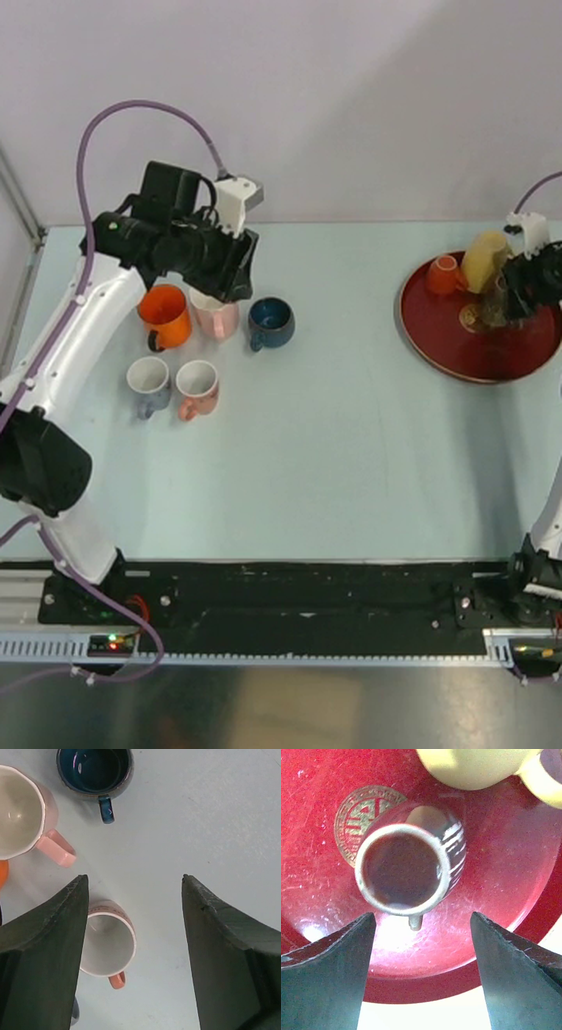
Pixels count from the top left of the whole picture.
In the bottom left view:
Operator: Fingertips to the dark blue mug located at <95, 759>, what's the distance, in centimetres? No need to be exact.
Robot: 26
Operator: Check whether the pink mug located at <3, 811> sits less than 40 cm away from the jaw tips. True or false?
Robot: True
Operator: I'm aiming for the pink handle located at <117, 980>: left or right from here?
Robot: left
